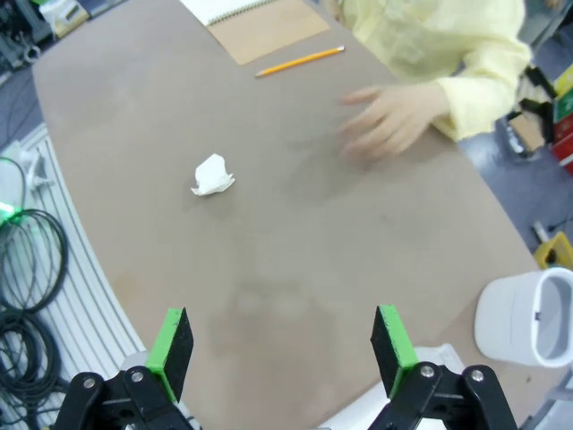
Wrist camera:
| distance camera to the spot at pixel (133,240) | 17 in |
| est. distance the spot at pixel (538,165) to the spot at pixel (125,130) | 86 in |
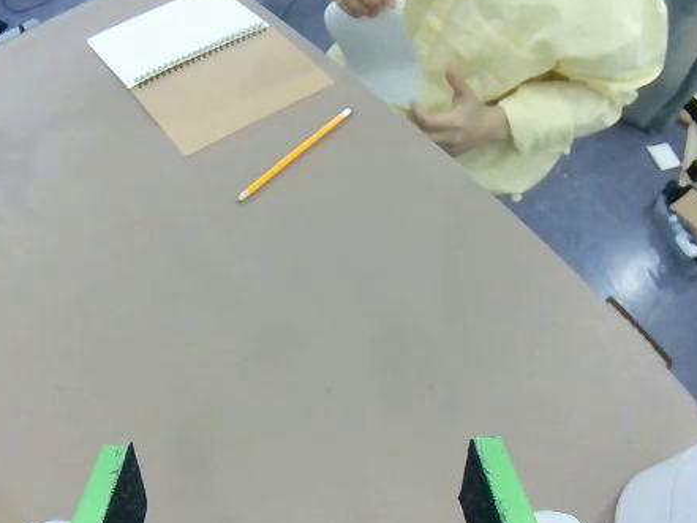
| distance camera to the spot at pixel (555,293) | 22 in |
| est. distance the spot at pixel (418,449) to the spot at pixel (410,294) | 6 in |
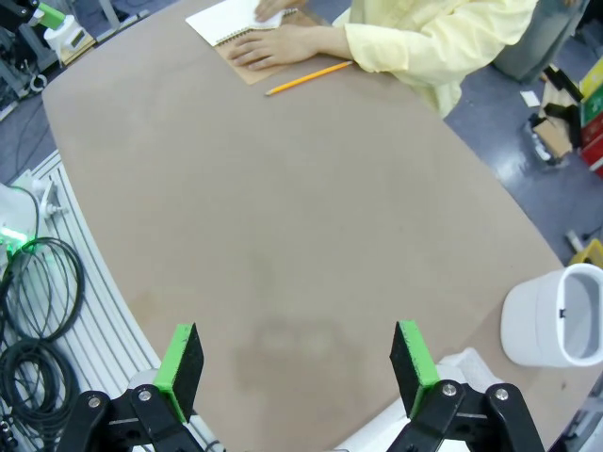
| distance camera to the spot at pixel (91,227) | 19 in |
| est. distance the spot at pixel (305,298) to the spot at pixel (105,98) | 21 in |
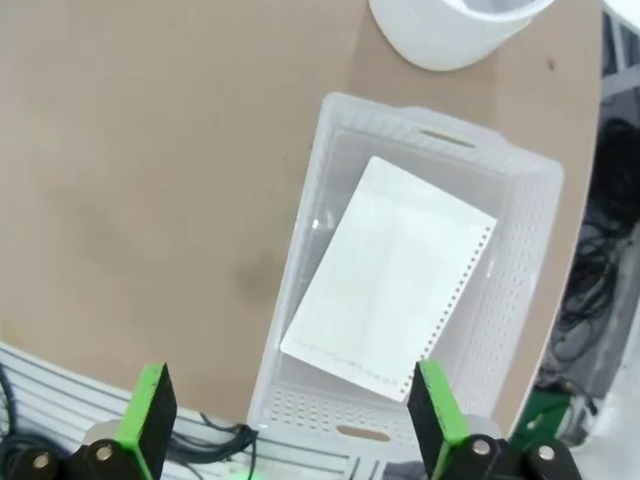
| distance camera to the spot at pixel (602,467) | 45 in |
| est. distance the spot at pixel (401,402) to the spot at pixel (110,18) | 20 in |
